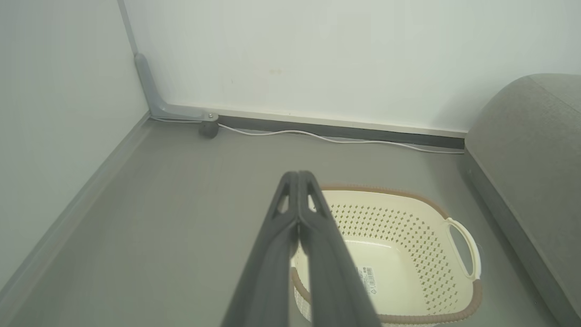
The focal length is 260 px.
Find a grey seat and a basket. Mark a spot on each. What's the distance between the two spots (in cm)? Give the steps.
Grey seat: pixel (554, 160), depth ≈ 47.5 cm
Basket: pixel (424, 290), depth ≈ 50.9 cm
Difference in the image plane ≈ 35.0 cm
Depth difference = 50.9 − 47.5 = 3.4 cm
Total distance = √(difference in the image plane² + depth difference²) = √(35.0² + 3.4²) = 35.2 cm
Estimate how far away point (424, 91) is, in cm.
79.9
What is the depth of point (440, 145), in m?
0.924
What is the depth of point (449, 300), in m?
0.432
